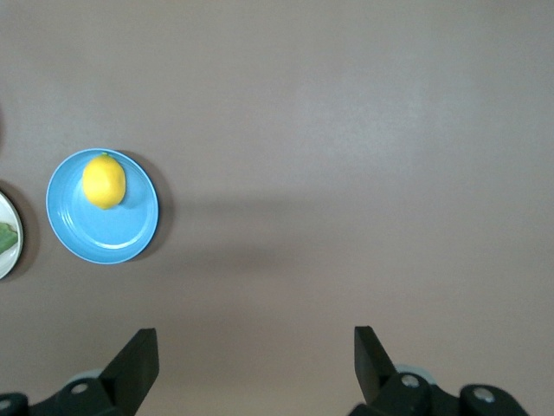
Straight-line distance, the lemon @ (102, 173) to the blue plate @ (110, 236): 0.12 metres.
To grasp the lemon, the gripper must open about 0.06 metres.
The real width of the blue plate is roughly 0.20 metres.
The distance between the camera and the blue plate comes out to 0.59 metres.
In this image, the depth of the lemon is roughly 0.52 metres.
